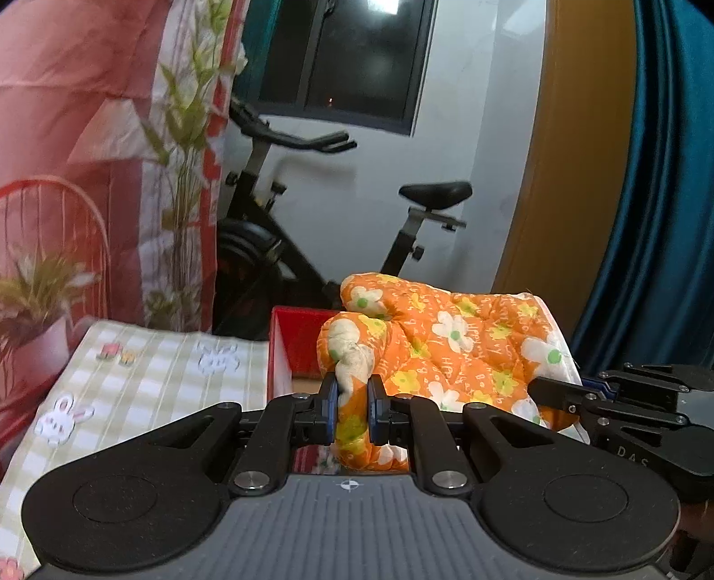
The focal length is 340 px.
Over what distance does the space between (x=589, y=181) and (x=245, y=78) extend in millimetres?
1505

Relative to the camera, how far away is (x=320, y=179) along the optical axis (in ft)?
4.43

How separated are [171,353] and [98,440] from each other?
0.23 m

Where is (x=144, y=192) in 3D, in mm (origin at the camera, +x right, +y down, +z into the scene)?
(-473, -222, 623)

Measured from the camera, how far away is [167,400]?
415 mm

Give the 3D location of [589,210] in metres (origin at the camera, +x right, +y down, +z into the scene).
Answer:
(0.630, -0.220, 0.736)

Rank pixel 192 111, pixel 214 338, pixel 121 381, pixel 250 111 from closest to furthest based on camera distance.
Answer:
pixel 121 381 → pixel 214 338 → pixel 192 111 → pixel 250 111

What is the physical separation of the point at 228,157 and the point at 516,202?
0.98 m

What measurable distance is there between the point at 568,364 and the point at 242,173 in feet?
3.72

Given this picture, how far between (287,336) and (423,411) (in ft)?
1.37

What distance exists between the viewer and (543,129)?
2.282ft

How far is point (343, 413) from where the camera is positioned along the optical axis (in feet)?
0.44

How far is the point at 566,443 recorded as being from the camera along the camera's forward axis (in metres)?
0.06

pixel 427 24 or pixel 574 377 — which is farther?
pixel 427 24

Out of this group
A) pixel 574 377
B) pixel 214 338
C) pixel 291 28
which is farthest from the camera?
pixel 291 28

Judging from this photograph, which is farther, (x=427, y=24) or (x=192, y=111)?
(x=427, y=24)

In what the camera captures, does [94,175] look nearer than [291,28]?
Yes

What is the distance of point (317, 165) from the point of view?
4.373ft

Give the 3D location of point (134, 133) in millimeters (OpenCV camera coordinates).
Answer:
(-452, -325, 521)

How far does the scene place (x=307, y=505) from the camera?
5.2 cm

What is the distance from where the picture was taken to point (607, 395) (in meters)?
0.16

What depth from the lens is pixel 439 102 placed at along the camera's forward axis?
47.82 inches

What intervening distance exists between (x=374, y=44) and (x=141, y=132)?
1180 mm
